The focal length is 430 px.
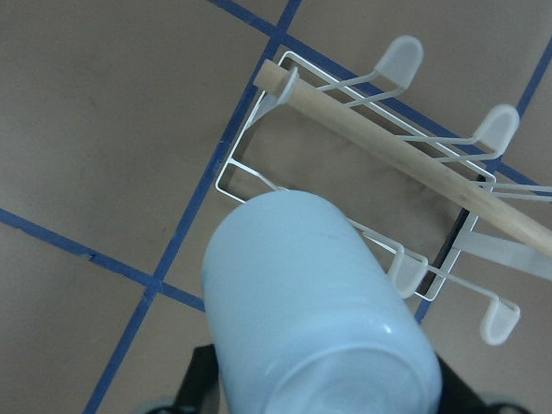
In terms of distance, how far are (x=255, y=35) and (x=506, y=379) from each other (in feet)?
1.391

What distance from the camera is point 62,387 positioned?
1.333 feet

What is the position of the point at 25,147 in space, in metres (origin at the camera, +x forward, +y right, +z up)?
(0.396, -0.227, 0.054)

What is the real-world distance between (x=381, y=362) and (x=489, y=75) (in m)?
0.404

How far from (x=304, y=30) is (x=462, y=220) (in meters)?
0.234

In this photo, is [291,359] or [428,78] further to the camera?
[428,78]

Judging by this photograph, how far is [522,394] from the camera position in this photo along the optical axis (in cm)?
44.2

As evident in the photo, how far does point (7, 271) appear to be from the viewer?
0.399 m

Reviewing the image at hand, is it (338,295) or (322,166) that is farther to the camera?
(322,166)

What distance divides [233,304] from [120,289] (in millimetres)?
312

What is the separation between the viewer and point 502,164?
1.407 ft

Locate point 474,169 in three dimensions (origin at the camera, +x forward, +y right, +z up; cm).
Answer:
(41.4, 19.0, 3.6)

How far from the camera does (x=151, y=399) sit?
1.342 feet

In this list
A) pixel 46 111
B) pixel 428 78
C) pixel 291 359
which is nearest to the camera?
pixel 291 359

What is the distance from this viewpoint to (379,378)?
0.360ft

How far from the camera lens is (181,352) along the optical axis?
1.359 feet

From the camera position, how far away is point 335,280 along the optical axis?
120 mm

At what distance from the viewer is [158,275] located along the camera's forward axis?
408 mm

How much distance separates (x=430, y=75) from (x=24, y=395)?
49.0 centimetres

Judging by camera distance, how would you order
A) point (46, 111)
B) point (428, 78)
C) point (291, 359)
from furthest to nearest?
point (428, 78) > point (46, 111) > point (291, 359)

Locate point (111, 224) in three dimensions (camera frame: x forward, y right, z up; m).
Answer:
(0.405, -0.153, -0.016)

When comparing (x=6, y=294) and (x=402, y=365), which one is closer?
(x=402, y=365)

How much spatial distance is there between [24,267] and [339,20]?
373mm
